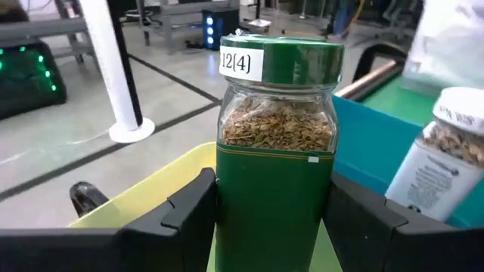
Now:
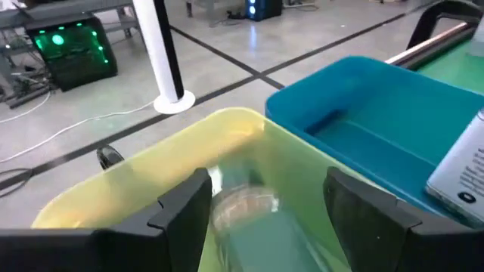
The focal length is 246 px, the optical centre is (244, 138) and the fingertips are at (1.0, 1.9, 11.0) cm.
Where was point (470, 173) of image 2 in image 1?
[414, 189]
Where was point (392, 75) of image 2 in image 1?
[342, 107]
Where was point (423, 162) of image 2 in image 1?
[379, 181]
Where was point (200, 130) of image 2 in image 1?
[179, 167]
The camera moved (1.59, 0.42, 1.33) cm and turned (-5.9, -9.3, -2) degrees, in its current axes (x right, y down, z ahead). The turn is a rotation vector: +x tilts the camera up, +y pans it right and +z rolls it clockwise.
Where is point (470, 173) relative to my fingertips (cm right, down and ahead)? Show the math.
Same point in image 1: (414, 189)
Lens distortion: small
Corrected for the turn = (414, 189) rotated by (5.9, 9.3, 2) degrees = (475, 176)
Disparity in x = 475 − 470 = 5 px, too small to triangulate
Depth ≈ 15.4 cm
Right of the camera ≈ 14.3 cm
Down from the camera ≈ 2.2 cm
Offset = (right, down, depth) − fingertips = (14.3, 2.2, 15.4) − (1.0, 1.9, 11.0) = (13.3, 0.3, 4.4) cm
Would closing now pinch that exact spot? no
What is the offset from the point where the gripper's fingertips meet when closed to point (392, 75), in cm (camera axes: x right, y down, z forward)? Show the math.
Same point in image 1: (342, 107)
Lens distortion: small
Corrected for the turn = (342, 107) rotated by (5.9, 9.3, 2) degrees = (396, 82)
Disparity in y = 82 − 75 = 7 px, too small to triangulate
Depth ≈ 21.0 cm
Right of the camera ≈ 12.8 cm
Down from the camera ≈ -5.5 cm
Offset = (right, down, depth) − fingertips = (12.8, -5.5, 21.0) − (1.0, 1.9, 11.0) = (11.8, -7.4, 10.0) cm
Would closing now pinch that exact spot? no
